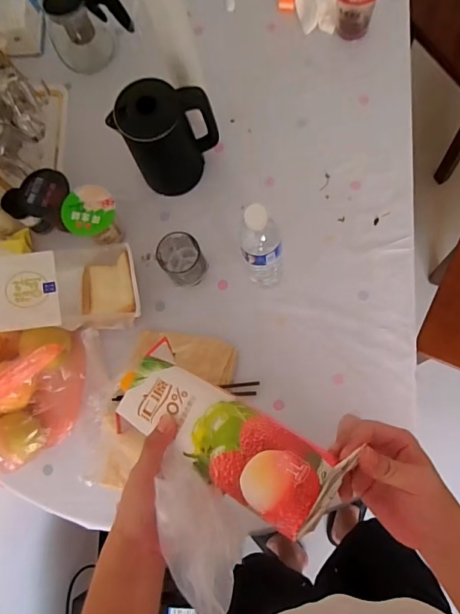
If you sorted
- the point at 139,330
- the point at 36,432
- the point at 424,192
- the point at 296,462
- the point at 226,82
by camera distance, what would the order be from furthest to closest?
1. the point at 424,192
2. the point at 226,82
3. the point at 139,330
4. the point at 36,432
5. the point at 296,462

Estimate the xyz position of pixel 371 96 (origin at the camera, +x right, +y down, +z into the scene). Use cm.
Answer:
(28.0, -40.1, 89.2)

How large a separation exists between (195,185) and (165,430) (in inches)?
23.70

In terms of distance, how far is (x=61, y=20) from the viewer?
3.059 ft

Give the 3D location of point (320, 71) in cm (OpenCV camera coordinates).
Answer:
(18.5, -45.6, 92.7)

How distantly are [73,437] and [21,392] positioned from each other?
11.8 centimetres

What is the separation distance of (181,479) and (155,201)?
2.081 feet

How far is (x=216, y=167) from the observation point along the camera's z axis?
89.2 centimetres

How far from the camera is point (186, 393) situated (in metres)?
0.408

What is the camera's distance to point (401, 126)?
865 mm

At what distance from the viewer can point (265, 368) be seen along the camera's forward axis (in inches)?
32.05

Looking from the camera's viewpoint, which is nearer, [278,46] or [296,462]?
[296,462]

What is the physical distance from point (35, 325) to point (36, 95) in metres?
0.450

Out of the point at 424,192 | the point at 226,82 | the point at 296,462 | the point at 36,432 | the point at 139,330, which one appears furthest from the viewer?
the point at 424,192

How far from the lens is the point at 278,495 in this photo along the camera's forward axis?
332mm

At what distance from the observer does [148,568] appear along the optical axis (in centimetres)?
37.7

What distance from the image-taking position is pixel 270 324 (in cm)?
81.2

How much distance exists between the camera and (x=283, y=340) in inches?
31.76

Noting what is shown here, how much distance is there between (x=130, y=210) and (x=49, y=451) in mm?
471

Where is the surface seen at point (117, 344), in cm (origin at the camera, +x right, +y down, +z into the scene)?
(-20.1, 7.3, 80.1)

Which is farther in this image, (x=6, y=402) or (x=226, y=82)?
(x=226, y=82)

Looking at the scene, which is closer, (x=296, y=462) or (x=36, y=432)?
(x=296, y=462)

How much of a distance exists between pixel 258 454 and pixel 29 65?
3.304ft
